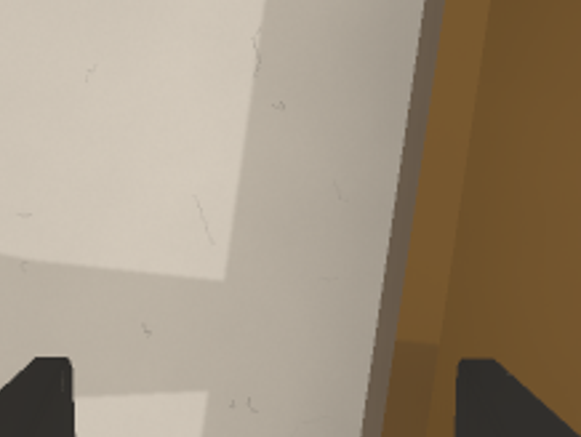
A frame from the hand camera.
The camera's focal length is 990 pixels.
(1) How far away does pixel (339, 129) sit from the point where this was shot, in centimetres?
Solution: 17.0 centimetres.
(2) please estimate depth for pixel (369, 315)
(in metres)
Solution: 0.173 metres.
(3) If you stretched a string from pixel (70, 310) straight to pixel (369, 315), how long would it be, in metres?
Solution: 0.052 metres.
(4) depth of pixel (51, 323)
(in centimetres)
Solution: 17.2 centimetres.
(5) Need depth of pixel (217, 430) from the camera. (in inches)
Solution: 6.9 inches.
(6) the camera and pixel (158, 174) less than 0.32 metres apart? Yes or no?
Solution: Yes.
